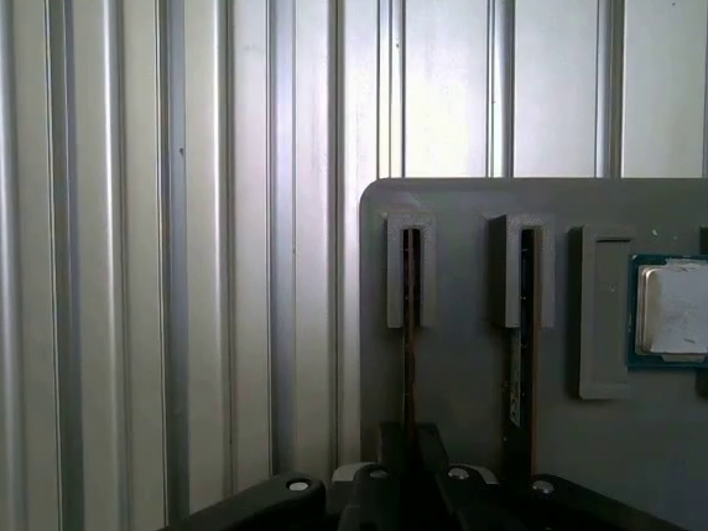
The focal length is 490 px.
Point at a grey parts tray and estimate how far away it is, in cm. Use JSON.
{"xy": [669, 442], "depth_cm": 17.2}
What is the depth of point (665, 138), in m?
0.173
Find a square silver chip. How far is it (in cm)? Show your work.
Position in the image: (685, 295)
Opposite edges: (683, 360), (688, 260)
Size in pixels = sqrt((688 - 683)**2 + (360 - 260)**2) = 100 px
Actual size ~ 3.3 cm
Distance from the camera = focal length * actual size / size in pixels = 490 * 3.3 / 100 = 16.2 cm
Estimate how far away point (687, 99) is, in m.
0.173
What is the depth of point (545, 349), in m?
0.169
